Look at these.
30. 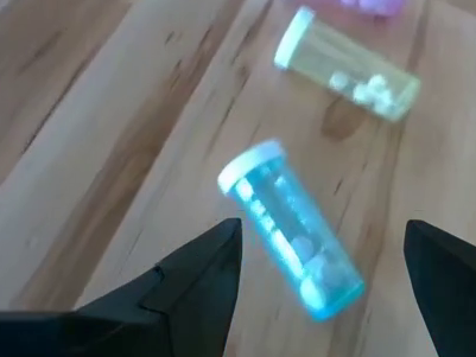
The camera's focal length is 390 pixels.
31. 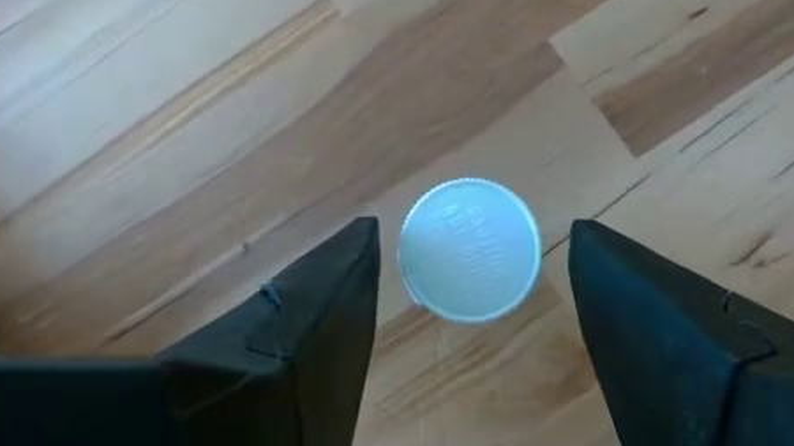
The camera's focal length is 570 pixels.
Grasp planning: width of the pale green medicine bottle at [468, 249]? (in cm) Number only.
2.7
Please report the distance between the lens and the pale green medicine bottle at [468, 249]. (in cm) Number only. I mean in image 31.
10.5
